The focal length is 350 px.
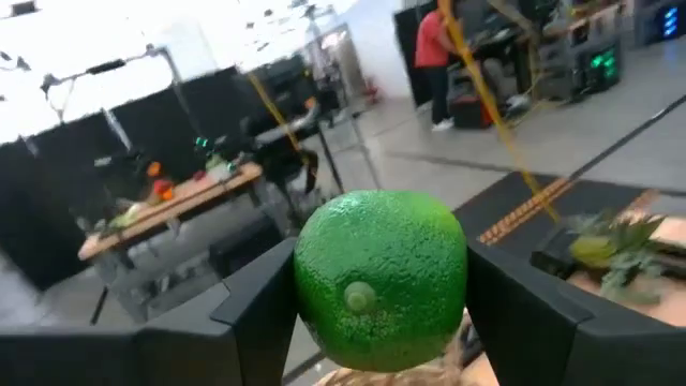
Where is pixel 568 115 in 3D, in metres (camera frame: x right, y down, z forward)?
(2.533, -0.921, 3.904)

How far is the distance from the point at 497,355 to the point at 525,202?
9.523 ft

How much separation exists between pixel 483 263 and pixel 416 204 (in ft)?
0.074

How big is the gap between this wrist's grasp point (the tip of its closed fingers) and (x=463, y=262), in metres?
0.028

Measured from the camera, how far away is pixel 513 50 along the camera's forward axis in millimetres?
4415

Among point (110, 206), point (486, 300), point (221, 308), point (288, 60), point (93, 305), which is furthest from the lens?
point (93, 305)

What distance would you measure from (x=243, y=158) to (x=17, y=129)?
189.2cm

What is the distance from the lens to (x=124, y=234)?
76.59 inches

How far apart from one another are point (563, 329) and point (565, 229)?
0.771m

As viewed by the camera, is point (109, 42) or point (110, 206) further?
point (109, 42)

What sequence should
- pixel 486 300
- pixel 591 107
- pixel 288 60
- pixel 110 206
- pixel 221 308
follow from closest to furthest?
pixel 221 308 → pixel 486 300 → pixel 110 206 → pixel 288 60 → pixel 591 107

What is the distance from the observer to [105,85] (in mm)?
3015

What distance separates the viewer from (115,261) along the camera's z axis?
93.61 inches

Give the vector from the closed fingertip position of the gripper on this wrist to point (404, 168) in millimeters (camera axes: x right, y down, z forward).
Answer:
(694, -347, 4043)

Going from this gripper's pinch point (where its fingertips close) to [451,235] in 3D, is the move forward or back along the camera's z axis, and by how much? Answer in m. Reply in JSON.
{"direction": "back", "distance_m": 0.018}

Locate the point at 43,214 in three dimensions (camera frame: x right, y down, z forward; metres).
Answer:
(-2.888, 0.178, 3.275)

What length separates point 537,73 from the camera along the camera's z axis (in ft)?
14.638

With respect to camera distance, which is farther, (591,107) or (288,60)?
(591,107)

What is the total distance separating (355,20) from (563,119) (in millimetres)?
3347

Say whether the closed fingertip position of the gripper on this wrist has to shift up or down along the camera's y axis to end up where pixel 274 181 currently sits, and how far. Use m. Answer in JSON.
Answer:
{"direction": "up", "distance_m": 0.146}

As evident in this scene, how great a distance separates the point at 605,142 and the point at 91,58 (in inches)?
178.99

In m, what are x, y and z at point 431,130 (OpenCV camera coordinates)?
(1.262, -0.973, 5.106)

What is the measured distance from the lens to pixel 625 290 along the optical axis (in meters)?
0.563

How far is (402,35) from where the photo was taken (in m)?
4.991

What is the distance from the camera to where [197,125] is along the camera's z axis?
309.1cm

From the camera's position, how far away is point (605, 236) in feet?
1.964

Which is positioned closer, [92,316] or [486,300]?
[486,300]
